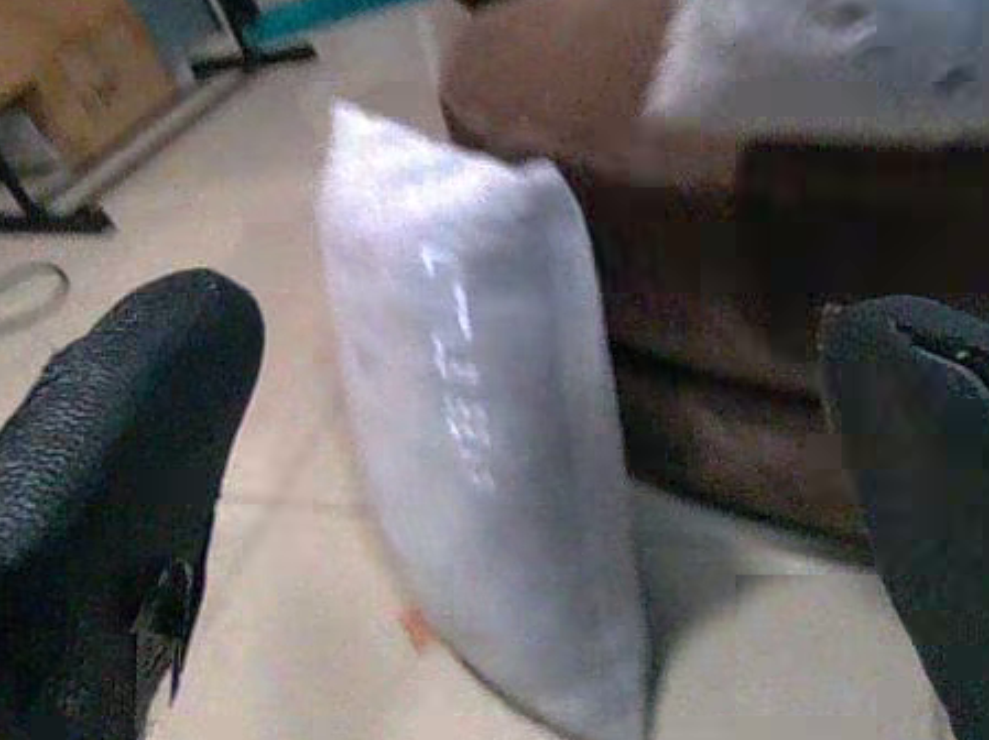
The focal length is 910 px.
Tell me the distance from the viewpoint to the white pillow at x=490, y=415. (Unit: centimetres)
The distance from the camera to the white pillow at x=490, y=415 is 50.1 centimetres.
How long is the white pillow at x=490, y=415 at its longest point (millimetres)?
The true length of the white pillow at x=490, y=415, not its pixel size, is 389 millimetres.
